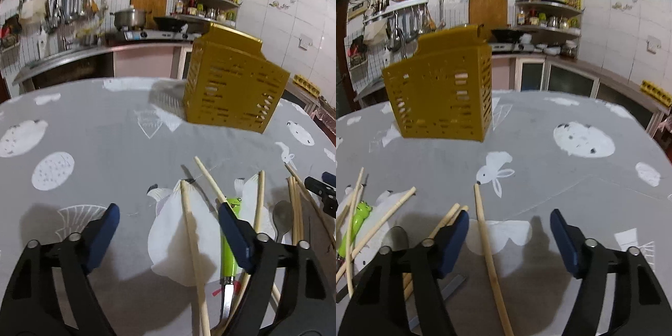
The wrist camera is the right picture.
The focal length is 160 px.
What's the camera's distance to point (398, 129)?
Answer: 250 millimetres.
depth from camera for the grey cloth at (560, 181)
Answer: 174 millimetres.
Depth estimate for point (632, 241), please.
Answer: 115 millimetres.
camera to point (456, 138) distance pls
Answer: 225 millimetres.
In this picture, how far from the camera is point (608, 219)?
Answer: 137 millimetres.
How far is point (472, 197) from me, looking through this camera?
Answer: 159 millimetres.
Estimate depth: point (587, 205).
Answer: 151 millimetres.
